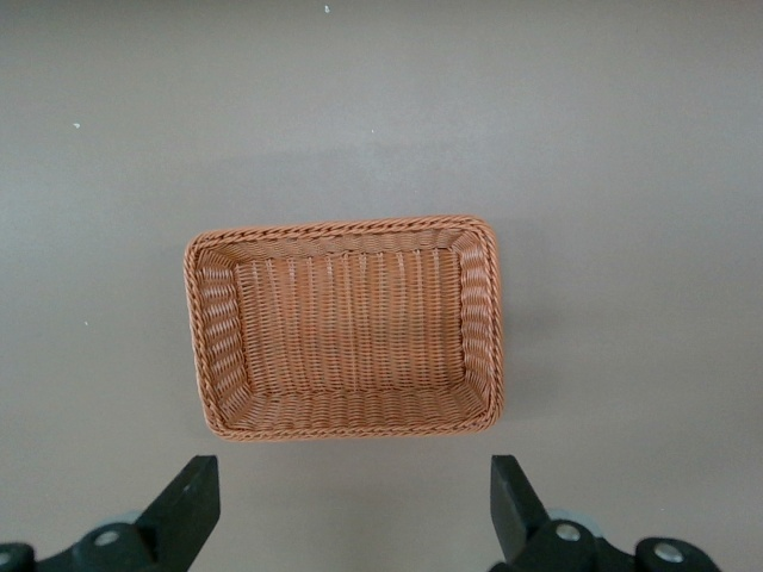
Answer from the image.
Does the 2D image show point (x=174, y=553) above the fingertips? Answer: no
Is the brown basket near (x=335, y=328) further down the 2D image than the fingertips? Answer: no
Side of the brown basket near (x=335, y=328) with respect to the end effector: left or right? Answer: left
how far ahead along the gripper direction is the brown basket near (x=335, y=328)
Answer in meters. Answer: 0.402 meters
